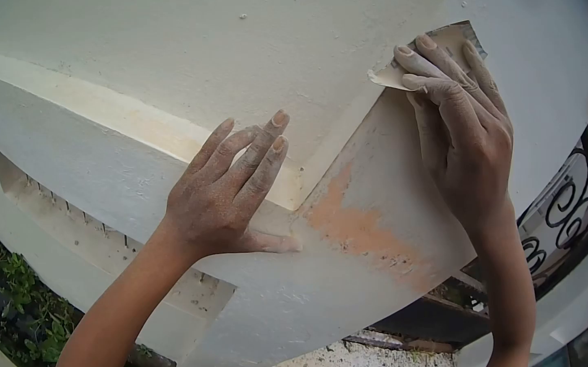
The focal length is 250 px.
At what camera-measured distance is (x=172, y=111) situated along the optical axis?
0.25m

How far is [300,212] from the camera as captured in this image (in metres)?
0.23

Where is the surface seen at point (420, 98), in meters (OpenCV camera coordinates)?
(0.078, -0.053, 0.134)

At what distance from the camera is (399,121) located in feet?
0.56

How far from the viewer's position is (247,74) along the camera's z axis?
220 mm

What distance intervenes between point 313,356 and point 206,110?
27.93 inches

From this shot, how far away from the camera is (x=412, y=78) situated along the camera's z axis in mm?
134

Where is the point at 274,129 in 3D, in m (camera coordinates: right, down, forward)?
(-0.014, -0.040, 0.182)

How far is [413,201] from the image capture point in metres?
0.21

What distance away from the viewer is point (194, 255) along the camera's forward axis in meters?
0.22

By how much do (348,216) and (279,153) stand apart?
9.6 centimetres

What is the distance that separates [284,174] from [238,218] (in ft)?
0.29

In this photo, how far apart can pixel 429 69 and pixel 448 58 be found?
0.02m

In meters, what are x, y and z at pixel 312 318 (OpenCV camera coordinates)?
(0.033, 0.212, 0.354)

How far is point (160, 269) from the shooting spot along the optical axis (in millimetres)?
198

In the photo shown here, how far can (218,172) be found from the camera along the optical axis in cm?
19.1

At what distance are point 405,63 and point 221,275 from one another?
316mm

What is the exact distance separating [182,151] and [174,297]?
509 mm
